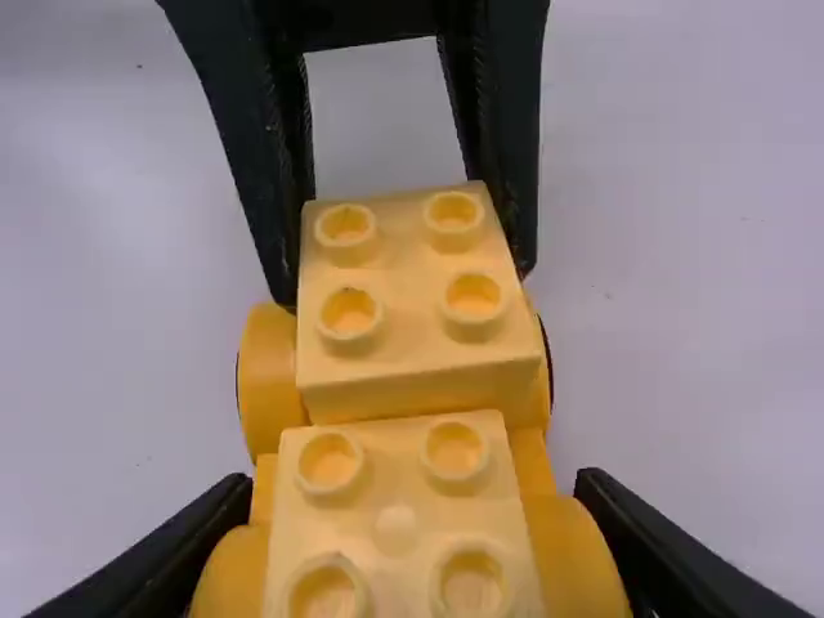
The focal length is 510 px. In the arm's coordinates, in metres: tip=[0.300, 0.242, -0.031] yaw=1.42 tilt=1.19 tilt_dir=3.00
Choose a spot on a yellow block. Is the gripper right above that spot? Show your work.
Yellow block: pixel (271, 406)
Going straight down, the gripper lands at: (417, 500)
Gap right in the picture ≈ -0.025 m
Gap up in the picture ≈ 0.009 m
Picture right, in the arm's axes = (cos(yaw), sin(yaw)) = (cos(1.42), sin(1.42)) = (0.150, 0.989)
Picture up, in the arm's axes = (-sin(yaw), cos(yaw)) = (-0.989, 0.150)
Move = gap right × picture right + gap up × picture up = -0.025 × (0.150, 0.989) + 0.009 × (-0.989, 0.150) = (-0.013, -0.023) m
New position = tip + move = (0.300, 0.242) + (-0.013, -0.023) = (0.287, 0.219) m
Length of the move = √((-0.013)² + (-0.023)²) = 0.026 m
Lined up (within 0.02 m)? 0.026 ≥ 0.02, so no
